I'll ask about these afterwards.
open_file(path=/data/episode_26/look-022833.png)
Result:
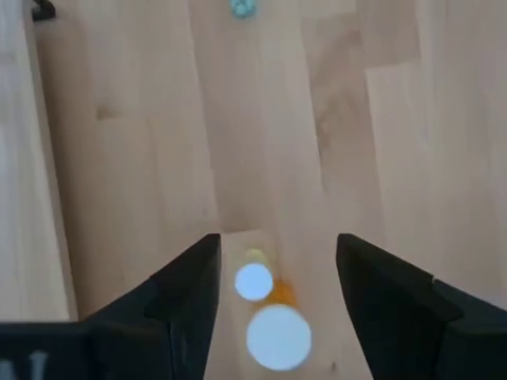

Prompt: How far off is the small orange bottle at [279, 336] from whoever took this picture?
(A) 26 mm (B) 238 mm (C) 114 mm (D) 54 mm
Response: B

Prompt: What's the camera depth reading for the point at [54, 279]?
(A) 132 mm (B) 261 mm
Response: B

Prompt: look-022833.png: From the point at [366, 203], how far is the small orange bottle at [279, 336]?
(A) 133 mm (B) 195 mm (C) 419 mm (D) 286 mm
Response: A

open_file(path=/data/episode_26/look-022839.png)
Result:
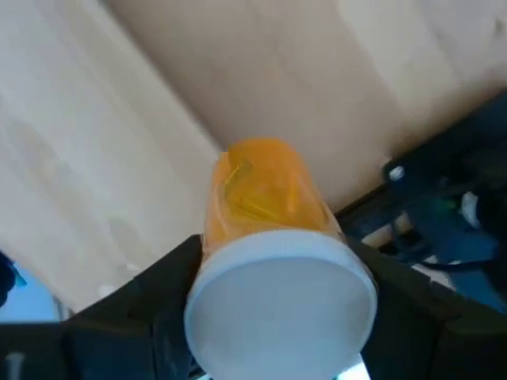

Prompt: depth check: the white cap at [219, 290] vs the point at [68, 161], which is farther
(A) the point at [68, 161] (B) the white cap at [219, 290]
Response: A

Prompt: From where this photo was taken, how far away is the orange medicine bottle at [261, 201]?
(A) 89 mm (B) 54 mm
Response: A

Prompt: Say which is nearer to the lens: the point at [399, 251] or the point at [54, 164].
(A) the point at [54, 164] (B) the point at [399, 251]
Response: A

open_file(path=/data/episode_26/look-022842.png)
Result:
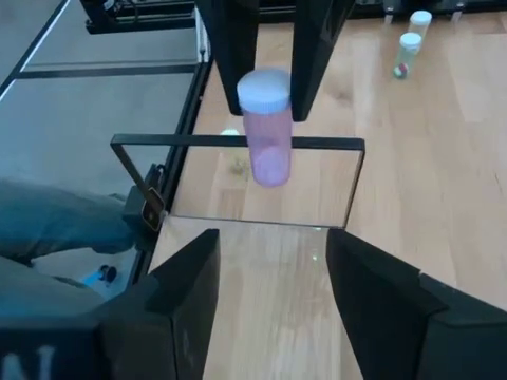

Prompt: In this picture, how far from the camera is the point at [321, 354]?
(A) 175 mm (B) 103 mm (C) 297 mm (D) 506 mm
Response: C

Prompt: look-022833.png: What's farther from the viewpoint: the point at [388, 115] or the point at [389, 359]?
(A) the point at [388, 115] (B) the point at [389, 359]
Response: A

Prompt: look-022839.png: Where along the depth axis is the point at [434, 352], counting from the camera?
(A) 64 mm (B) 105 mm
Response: A

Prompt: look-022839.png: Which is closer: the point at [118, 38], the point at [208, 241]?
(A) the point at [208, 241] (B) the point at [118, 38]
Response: A

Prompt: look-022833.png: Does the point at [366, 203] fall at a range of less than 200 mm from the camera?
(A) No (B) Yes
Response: A

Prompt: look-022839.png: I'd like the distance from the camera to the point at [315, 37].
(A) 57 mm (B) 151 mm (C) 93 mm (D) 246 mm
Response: D

